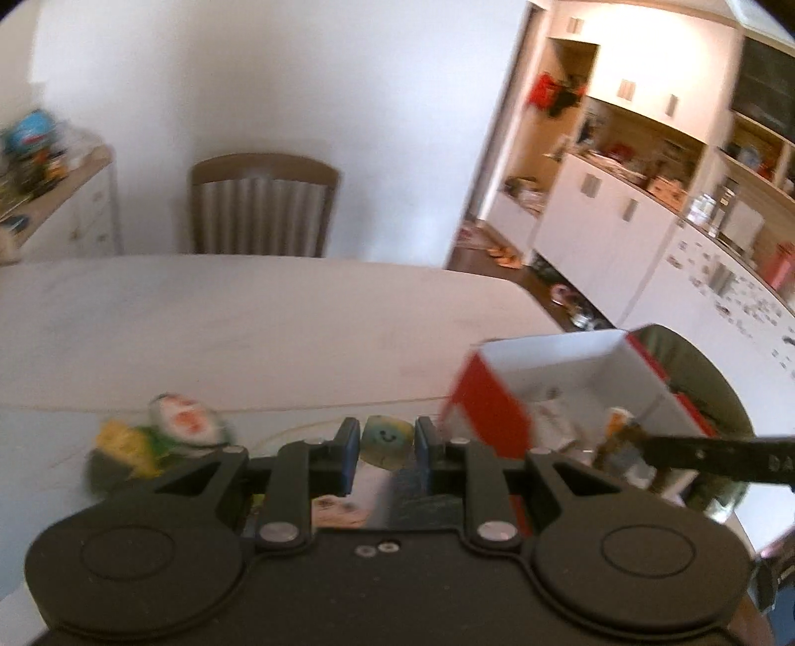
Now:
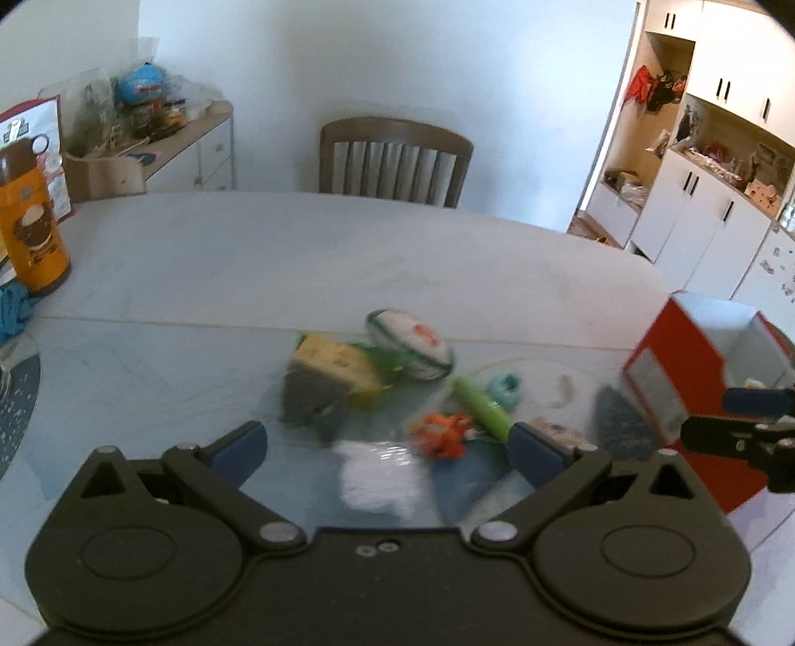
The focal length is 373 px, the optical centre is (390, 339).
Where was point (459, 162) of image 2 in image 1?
[330, 191]
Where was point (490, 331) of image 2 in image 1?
[286, 397]
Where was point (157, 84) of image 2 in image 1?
[43, 133]
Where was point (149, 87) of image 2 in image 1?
[35, 137]
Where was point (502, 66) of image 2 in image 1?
[376, 87]
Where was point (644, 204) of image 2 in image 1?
[543, 210]
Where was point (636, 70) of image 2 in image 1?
[538, 76]
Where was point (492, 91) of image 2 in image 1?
[365, 114]
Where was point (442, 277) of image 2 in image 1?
[251, 340]
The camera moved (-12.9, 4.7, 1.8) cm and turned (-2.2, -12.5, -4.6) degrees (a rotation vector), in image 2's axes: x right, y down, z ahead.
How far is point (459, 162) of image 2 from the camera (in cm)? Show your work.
In image 1: (330, 191)
Lens distortion: too large to triangulate
Estimated depth ~ 100.6 cm
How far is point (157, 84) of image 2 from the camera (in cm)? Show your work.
In image 1: (43, 133)
Lens distortion: too large to triangulate
Estimated depth ~ 71.5 cm
